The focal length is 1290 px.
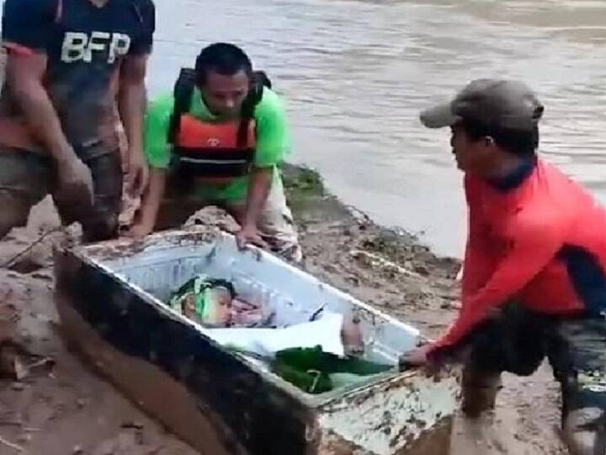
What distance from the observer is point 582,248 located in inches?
162

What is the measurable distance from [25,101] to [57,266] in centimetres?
70

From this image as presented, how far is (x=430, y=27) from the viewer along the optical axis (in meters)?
14.9

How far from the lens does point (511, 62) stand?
12852 millimetres

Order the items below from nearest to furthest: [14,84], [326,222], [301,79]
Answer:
[14,84] → [326,222] → [301,79]

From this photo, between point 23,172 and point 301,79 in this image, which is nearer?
point 23,172

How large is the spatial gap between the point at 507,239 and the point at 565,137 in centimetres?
639

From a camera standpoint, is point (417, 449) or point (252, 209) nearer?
point (417, 449)

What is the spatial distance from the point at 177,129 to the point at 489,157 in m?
1.78

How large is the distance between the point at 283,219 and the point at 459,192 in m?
3.13

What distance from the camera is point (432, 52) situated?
525 inches

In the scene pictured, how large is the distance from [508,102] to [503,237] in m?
0.43

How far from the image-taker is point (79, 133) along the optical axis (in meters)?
5.27

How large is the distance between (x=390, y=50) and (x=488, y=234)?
941cm

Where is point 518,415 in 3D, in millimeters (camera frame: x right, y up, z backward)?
(879, -769, -5266)

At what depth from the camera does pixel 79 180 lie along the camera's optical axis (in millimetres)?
5016

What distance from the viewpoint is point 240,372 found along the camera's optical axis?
13.6ft

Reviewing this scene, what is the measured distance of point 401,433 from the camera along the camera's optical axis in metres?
4.05

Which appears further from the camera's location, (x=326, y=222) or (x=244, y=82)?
(x=326, y=222)

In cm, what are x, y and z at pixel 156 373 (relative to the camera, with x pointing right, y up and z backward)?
(-53, -53, -466)

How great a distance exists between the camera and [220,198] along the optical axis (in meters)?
5.66

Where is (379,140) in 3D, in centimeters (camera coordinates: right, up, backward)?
(60, 68, -1009)

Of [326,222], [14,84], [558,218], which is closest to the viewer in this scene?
[558,218]
